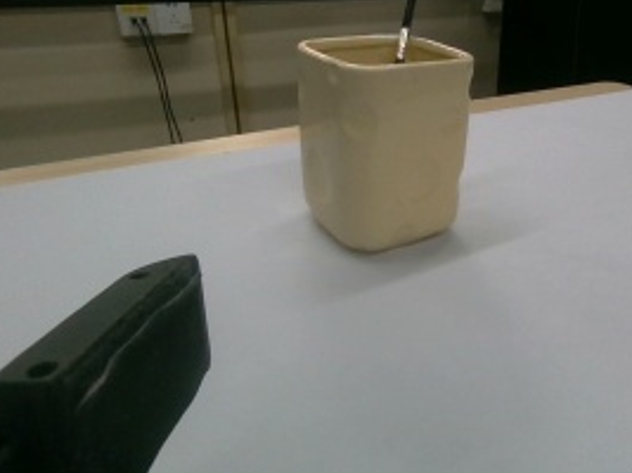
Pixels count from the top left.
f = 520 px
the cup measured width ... 9.6 cm
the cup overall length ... 13.5 cm
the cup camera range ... 26.4 cm
